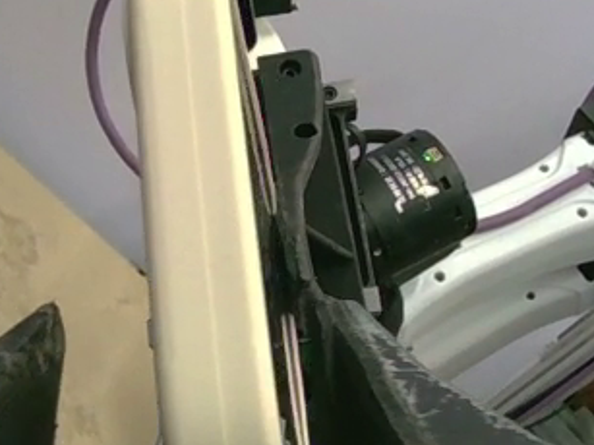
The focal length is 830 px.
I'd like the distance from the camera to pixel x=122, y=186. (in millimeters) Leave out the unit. 828
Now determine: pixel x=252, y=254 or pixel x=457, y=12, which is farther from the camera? pixel x=457, y=12
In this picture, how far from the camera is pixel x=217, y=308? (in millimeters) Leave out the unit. 83
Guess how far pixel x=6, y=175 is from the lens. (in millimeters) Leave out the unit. 752
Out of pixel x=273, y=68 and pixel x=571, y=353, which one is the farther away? pixel x=571, y=353
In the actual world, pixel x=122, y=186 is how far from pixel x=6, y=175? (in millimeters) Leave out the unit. 120
